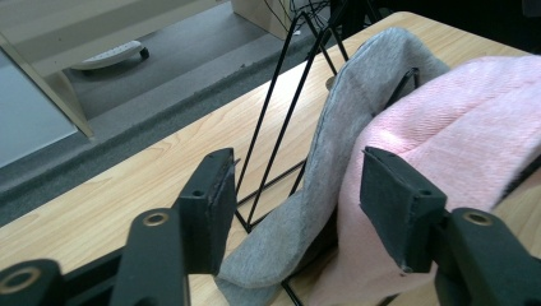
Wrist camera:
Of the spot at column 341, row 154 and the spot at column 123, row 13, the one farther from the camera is the spot at column 123, row 13.
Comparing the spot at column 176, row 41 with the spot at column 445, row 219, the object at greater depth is the spot at column 176, row 41.
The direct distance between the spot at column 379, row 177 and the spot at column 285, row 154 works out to 10 in.
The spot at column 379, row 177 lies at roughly 3 in from the camera.
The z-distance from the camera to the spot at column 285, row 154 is 13 in.
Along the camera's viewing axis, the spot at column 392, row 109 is 5 in out.
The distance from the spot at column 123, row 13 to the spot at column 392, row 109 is 49 in.
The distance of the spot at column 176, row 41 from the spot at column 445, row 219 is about 75 in.
